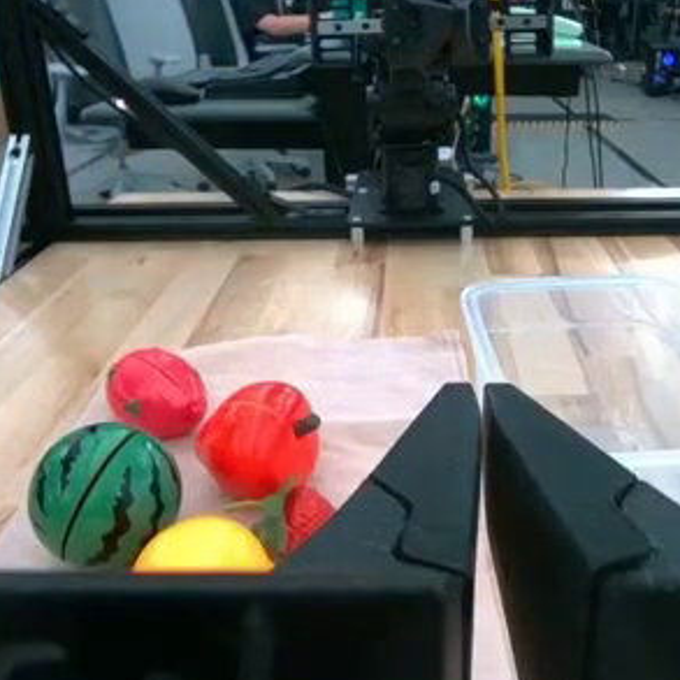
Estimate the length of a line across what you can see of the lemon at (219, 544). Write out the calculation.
Actual span ≈ 4.3 cm
Edges: (147, 544), (261, 544)
Span in pixels = 261 - 147 = 114 px
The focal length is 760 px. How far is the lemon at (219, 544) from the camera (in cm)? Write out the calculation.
Depth = focal length * actual span / span in pixels = 760 * 4.3 / 114 = 28.7 cm
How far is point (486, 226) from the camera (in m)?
0.766
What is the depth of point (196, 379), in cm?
42.5
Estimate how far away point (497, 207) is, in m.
0.792
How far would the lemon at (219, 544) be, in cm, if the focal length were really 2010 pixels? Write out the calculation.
Depth = focal length * actual span / span in pixels = 2010 * 4.3 / 114 = 75.8 cm
